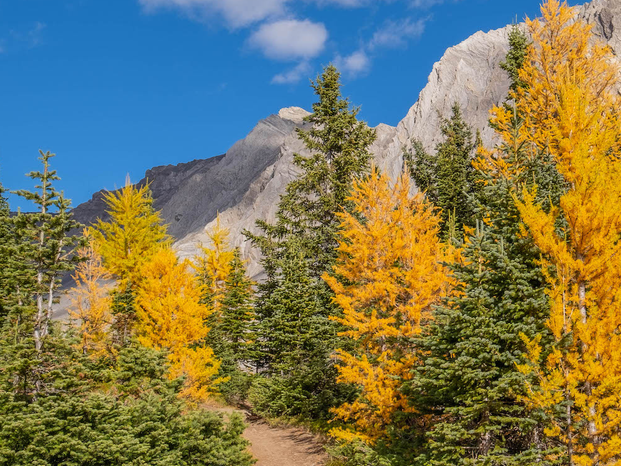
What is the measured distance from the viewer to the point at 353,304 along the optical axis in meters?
21.8

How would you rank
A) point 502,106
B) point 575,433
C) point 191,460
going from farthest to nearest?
point 502,106, point 191,460, point 575,433

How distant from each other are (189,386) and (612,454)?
18.9 meters

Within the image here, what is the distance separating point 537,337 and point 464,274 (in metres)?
4.06

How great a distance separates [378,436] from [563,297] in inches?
381

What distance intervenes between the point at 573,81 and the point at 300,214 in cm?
1759

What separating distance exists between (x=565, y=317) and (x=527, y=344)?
119cm

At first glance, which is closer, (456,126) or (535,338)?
(535,338)

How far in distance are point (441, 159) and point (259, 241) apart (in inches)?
547

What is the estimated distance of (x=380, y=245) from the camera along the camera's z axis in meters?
22.1

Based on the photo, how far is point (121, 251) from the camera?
37.2m

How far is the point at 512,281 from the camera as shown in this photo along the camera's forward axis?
48.4 ft

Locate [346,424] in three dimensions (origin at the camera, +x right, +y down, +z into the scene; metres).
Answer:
(1.46, 7.37, 22.11)

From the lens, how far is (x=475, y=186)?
31.9m

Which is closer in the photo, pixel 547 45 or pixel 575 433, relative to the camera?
pixel 575 433

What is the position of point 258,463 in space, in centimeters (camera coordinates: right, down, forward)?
(-195, 924, 2365)

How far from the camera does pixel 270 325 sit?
34796 mm

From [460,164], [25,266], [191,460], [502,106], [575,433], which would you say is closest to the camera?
[575,433]

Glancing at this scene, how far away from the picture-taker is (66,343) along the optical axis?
1367cm

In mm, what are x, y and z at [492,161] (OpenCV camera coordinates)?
(7211, -2835, 22444)

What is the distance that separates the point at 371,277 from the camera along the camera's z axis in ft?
72.2

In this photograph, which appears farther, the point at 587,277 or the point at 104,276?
the point at 104,276

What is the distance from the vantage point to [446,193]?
118 feet
